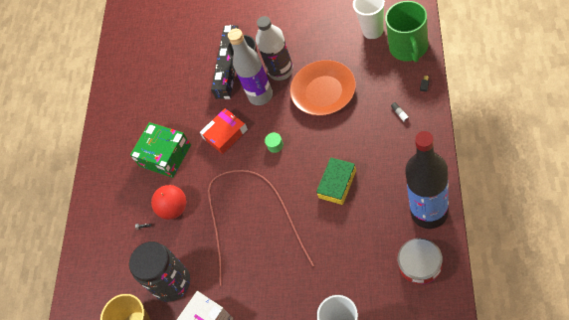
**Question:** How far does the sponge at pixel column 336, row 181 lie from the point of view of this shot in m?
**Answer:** 1.48m

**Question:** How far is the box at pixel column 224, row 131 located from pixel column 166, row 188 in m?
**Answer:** 0.19m

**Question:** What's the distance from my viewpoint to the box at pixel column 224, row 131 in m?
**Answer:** 1.60m

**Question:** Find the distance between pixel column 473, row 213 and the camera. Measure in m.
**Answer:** 2.10m

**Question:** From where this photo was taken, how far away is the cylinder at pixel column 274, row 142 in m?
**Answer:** 1.56m

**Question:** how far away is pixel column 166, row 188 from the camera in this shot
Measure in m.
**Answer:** 1.52m

